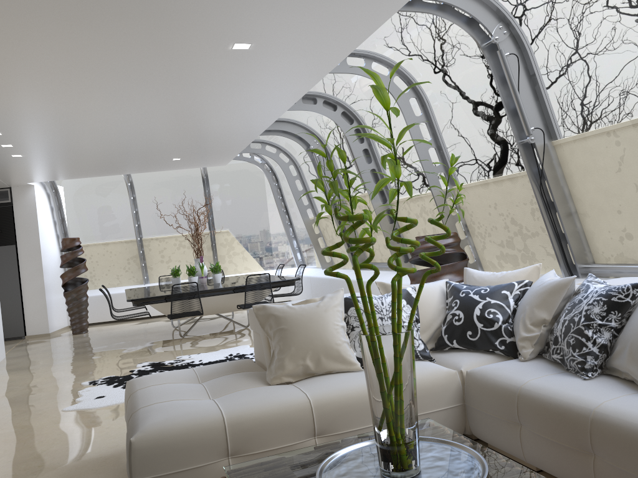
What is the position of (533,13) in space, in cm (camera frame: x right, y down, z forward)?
(170, -178, 437)

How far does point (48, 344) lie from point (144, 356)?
10.3 feet

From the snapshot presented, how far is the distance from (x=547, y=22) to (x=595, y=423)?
3.24 m

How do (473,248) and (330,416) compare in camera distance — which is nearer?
(330,416)

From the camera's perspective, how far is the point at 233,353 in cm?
678

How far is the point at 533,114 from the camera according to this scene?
15.3 ft

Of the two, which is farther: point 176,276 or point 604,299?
point 176,276

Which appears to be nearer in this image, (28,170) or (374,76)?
(374,76)

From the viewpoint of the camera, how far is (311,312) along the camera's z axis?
11.2 feet

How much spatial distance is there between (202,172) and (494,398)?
9.59 meters

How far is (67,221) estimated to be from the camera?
11.7m

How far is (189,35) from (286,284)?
4.72 m

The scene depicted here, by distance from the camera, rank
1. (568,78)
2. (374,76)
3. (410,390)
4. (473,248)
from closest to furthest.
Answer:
(410,390) < (374,76) < (568,78) < (473,248)

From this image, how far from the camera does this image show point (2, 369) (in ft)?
24.4

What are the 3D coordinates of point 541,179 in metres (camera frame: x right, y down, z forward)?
(1.92, -0.51, 4.77)

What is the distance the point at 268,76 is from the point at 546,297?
3.36 meters

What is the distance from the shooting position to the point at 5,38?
12.5ft

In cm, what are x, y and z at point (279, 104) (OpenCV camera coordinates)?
(-46, -156, 640)

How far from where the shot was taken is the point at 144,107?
19.4ft

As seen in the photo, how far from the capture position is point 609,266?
4.55 meters

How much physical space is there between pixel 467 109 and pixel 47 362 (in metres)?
6.39

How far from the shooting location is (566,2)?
409 cm

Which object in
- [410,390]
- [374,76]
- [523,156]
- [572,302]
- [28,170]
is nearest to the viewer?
[410,390]
